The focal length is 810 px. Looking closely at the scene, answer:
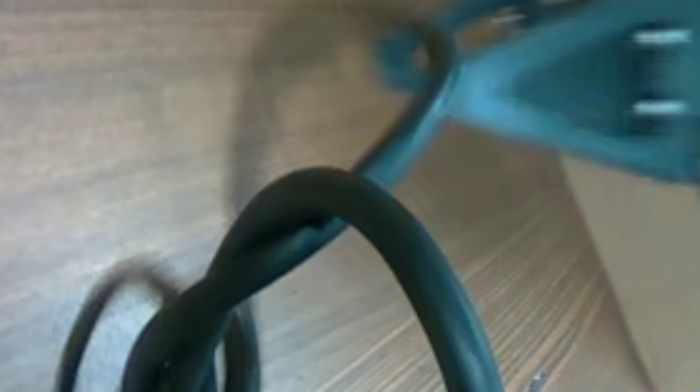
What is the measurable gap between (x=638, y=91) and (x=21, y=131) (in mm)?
332

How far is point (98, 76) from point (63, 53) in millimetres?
22

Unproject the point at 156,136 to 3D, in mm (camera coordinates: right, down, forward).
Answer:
(-112, -36, 508)

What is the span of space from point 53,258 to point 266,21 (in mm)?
258

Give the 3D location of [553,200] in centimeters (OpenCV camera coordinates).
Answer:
(23.6, 0.6, 91.6)

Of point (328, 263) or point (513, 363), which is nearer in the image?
point (328, 263)

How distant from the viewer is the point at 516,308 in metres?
0.774

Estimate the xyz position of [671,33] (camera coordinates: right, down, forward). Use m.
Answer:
(0.091, -0.046, 0.217)

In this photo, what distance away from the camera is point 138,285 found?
1.539 feet

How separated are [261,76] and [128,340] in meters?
0.221

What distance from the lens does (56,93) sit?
0.466 m

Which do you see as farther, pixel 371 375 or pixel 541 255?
pixel 541 255

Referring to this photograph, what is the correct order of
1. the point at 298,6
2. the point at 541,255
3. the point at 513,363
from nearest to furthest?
1. the point at 298,6
2. the point at 513,363
3. the point at 541,255

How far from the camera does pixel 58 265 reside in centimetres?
43.8

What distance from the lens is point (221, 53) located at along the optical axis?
57.2 centimetres

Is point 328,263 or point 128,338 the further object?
point 328,263

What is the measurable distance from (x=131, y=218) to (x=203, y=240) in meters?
0.049

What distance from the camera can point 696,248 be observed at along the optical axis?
35.54 inches

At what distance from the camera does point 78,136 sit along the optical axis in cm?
46.9

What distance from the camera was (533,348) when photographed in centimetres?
77.6

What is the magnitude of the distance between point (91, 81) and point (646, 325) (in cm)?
73.2

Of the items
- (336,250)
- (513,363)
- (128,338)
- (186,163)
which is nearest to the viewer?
(128,338)

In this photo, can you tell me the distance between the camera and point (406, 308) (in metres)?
0.644
